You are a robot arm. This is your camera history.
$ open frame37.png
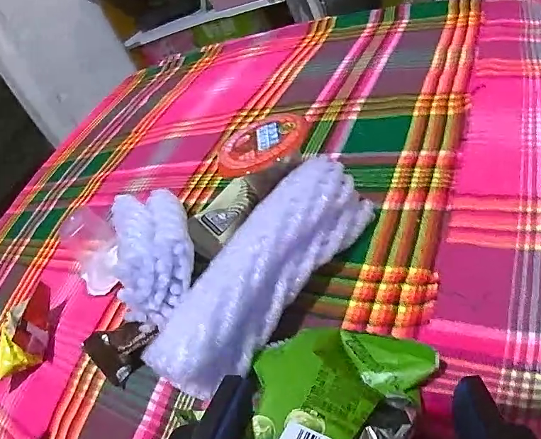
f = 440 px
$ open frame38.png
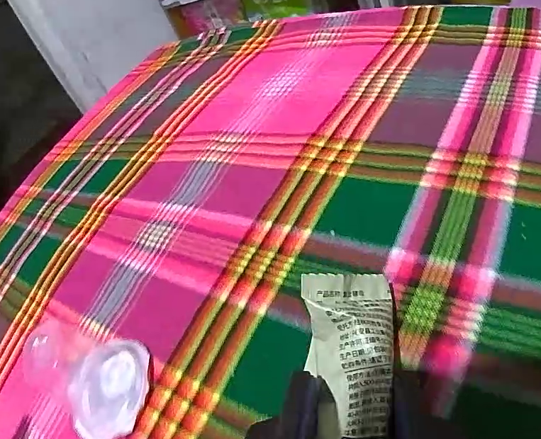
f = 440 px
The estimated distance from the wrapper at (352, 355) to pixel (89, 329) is 140 millimetres.
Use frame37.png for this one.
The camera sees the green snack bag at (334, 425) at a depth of 96 millimetres.
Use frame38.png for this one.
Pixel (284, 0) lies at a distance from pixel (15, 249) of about 968 millimetres.
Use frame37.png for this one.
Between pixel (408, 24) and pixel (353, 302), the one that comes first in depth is pixel (353, 302).
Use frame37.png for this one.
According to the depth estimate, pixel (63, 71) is 1243 millimetres from the camera.
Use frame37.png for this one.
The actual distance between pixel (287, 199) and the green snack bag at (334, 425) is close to 95 millimetres.
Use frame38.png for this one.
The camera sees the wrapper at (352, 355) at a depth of 114 millimetres.
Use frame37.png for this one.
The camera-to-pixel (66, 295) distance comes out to 266 millimetres.
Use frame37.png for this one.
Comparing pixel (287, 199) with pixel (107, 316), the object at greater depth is pixel (107, 316).
